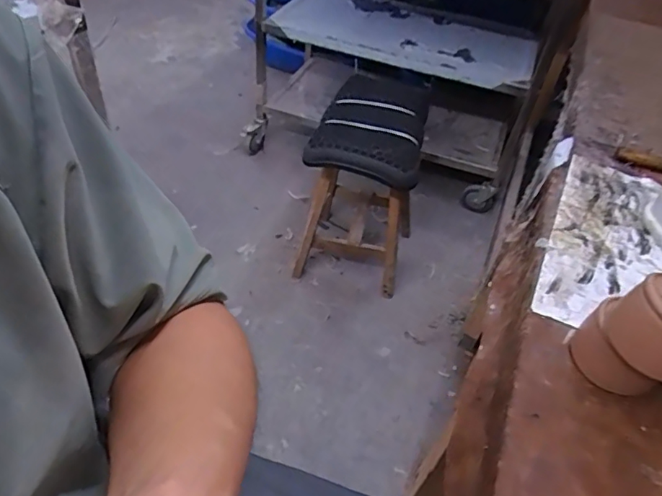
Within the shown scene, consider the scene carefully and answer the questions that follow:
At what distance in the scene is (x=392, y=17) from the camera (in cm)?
174.7

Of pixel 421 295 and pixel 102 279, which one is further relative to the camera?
pixel 421 295

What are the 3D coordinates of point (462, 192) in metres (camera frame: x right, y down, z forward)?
(0.442, -0.188, 1.695)

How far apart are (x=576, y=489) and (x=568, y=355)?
11.5 centimetres

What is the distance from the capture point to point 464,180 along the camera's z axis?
1.671 meters

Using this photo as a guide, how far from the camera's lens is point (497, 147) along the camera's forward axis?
1737 mm

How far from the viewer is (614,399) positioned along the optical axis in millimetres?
410

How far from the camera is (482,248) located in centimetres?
153.8

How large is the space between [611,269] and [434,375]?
739 millimetres

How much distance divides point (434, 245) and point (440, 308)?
0.276 m

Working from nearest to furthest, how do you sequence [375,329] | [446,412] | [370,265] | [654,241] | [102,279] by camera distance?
[102,279], [654,241], [446,412], [375,329], [370,265]

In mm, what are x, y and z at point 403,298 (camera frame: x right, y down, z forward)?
(197, 136, 1372)

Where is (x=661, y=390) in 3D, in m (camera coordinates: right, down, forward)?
(0.271, 0.117, 0.413)

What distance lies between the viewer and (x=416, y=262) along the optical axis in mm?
1494

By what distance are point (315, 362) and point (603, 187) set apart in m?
0.780

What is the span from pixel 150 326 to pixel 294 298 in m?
1.091

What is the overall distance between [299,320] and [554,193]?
2.756 feet

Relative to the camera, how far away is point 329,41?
61.45 inches

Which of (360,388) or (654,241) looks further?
(360,388)

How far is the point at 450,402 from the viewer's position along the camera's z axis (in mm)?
1167

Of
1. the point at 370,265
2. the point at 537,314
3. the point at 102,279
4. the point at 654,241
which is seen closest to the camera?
the point at 102,279

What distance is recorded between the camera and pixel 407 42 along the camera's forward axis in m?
1.574

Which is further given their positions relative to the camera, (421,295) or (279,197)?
(279,197)
